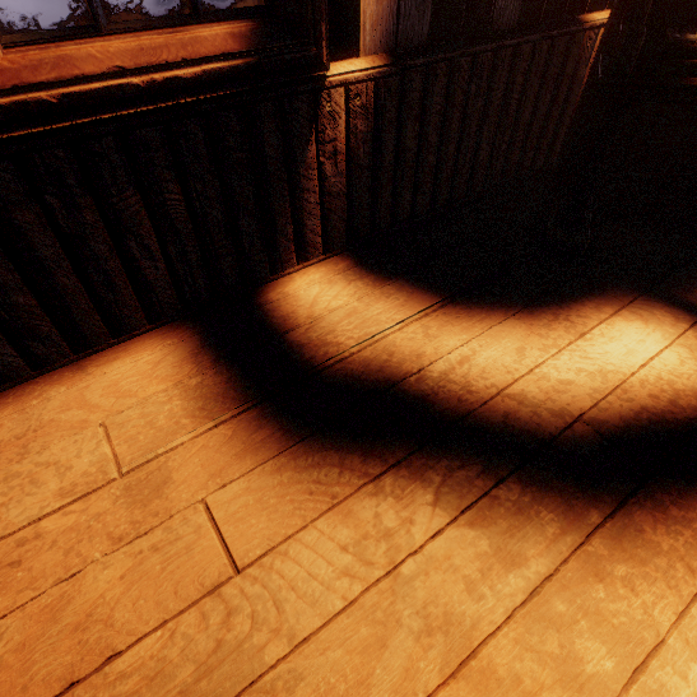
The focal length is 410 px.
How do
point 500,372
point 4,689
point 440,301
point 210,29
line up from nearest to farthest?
point 4,689 → point 210,29 → point 500,372 → point 440,301

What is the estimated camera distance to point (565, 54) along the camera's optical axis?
239cm

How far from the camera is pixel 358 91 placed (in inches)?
68.6

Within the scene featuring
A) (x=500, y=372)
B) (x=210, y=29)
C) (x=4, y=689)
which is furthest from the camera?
(x=500, y=372)

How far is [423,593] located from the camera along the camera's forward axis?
1.08 metres

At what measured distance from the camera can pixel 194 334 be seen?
1.78 m

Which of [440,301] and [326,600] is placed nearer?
[326,600]

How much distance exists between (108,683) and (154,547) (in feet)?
1.00

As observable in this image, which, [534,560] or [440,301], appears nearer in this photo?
[534,560]

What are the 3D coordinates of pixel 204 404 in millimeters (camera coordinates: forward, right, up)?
(1506, -544, -209)

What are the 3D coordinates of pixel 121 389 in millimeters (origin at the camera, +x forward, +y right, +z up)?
(1561, -896, -159)

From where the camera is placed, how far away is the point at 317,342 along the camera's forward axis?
5.69 feet

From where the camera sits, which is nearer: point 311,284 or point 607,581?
point 607,581

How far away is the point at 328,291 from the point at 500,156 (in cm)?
150

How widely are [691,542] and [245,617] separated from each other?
1.23m

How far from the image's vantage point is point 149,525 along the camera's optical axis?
1195mm

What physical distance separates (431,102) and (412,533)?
1.93m

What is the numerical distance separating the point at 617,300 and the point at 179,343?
1.99 metres

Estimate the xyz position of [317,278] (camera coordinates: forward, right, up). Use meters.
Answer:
(2.07, -0.16, 0.36)

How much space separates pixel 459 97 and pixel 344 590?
225 cm

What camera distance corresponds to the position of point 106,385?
5.17 feet

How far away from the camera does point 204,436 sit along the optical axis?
1.41 meters

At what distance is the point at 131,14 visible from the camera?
644 cm
